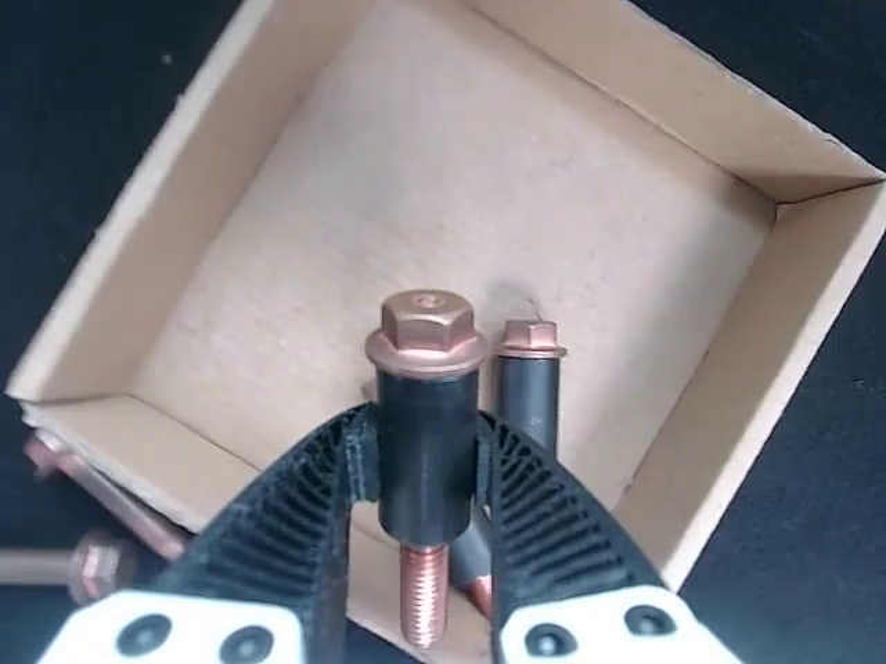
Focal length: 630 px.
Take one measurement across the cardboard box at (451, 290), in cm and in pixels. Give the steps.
Actual size ≈ 15.4 cm
Edges: (166, 124), (750, 464)
Apparent size = sqrt((750 - 166)^2 + (464 - 124)^2) = 676 px
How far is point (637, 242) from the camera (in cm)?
18.0
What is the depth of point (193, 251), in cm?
16.8
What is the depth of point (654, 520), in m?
0.164
